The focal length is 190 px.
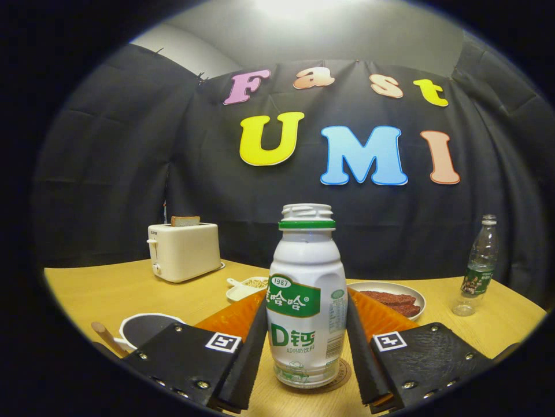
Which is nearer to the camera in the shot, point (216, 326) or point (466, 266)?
point (216, 326)

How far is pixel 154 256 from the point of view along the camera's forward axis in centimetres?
42.3

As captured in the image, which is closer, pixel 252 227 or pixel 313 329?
pixel 313 329

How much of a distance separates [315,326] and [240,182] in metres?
0.75

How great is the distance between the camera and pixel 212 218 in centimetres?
82.5

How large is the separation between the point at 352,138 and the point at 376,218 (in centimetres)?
37.6

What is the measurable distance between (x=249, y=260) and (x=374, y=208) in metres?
0.55

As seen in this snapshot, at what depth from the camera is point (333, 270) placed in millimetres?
101

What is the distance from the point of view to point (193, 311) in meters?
0.29

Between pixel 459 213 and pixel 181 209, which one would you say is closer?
pixel 459 213

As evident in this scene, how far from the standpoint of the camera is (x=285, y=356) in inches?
3.61

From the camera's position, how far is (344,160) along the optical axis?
2.194ft

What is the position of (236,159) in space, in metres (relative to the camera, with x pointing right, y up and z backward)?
(-0.190, 0.249, -0.814)

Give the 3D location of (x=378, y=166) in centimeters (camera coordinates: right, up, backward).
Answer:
(37.2, 18.7, -62.5)

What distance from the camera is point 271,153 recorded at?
30.06 inches

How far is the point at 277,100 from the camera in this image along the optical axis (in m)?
0.79

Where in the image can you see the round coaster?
(343,375)

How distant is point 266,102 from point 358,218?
0.76 metres
